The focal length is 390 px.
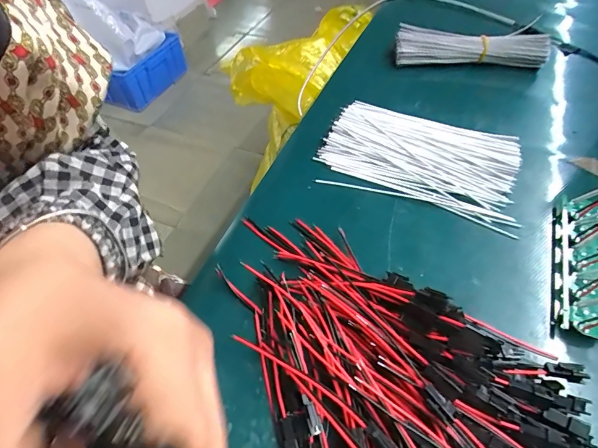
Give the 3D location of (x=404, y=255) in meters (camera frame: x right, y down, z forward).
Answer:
(0.071, 0.021, 0.261)

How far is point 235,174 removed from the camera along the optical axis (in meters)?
1.516

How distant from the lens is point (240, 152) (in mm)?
1492

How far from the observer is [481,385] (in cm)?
18.7

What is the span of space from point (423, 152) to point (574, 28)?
29.9 cm

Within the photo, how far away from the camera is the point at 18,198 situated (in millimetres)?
228

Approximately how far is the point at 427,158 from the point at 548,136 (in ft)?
0.351

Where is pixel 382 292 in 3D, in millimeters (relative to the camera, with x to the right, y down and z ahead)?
(48, 40, 225)

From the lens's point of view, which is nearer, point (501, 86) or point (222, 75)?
point (501, 86)

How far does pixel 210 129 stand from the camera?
158.7 centimetres

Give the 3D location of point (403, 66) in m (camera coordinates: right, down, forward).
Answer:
(0.104, -0.157, 0.390)

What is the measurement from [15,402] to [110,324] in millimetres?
30

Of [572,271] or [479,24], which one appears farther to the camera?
[479,24]

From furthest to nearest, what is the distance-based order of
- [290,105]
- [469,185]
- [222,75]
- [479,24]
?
[222,75] > [290,105] > [479,24] > [469,185]

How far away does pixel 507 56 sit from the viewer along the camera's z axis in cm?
37.3

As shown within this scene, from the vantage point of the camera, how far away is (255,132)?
4.706 feet

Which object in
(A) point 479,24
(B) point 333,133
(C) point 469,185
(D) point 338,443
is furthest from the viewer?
(A) point 479,24

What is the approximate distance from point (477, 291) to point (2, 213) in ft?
0.944

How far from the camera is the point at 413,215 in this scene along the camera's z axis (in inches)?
11.13

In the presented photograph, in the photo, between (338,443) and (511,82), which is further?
(511,82)

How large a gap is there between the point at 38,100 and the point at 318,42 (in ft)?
2.339

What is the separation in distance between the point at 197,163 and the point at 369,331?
1.507m

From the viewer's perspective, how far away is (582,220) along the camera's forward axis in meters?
0.261
